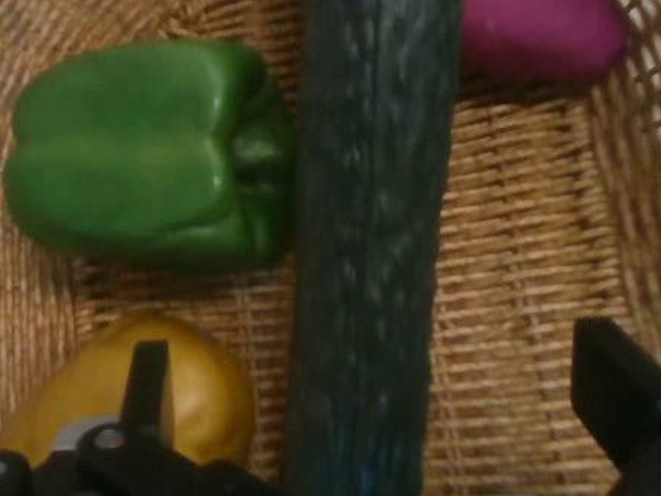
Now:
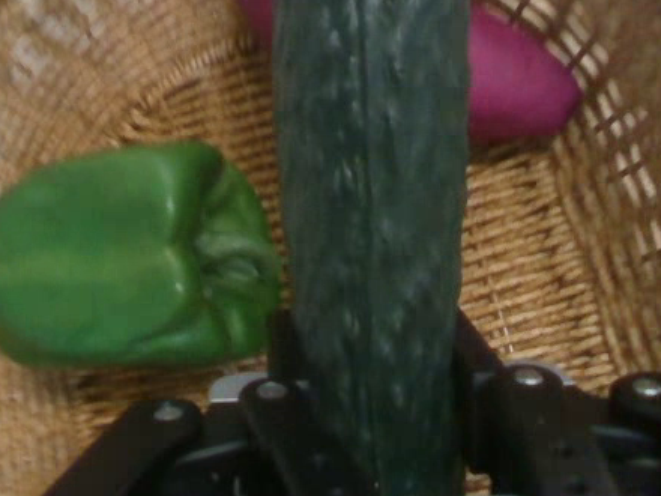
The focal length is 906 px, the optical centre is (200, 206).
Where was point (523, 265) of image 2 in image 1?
[548, 205]
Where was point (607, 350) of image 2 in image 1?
[623, 293]
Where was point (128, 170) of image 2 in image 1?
[176, 60]
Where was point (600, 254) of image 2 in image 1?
[626, 201]
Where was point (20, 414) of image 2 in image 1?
[22, 302]
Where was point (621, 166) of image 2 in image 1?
[657, 117]
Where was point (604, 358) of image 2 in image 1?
[619, 300]
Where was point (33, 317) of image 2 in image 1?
[62, 196]
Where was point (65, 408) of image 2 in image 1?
[68, 301]
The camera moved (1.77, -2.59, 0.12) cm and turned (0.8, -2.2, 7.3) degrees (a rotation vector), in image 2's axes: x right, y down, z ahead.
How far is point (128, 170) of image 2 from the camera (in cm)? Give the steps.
In image 1: (176, 60)
Lens distortion: small
Without the rotation = (176, 60) rotated by (-0.8, 2.2, -7.3) degrees = (193, 75)
Parallax in y = 75 - 170 = -95 px
Pixels from centre = 75 - 206 = -131 px
Depth = (focal length × move down - pixels from centre × move ahead) / parallax = (906 × (-2.59) - (-131) × 0.12) / (-95) = (-2346.54 - (-15.72)) / (-95) = -2330.82 / (-95) = 24.5 cm
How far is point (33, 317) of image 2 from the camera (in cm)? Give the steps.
In image 1: (62, 196)
Lens distortion: small
Without the rotation = (62, 196) rotated by (-0.8, 2.2, -7.3) degrees = (98, 224)
Parallax in y = 224 - 317 = -93 px
Pixels from centre = 224 - 206 = 18 px
Depth = (focal length × move down - pixels from centre × move ahead) / parallax = (906 × (-2.59) - 18 × 0.12) / (-93) = (-2346.54 - 2.16) / (-93) = -2348.7 / (-93) = 25.3 cm
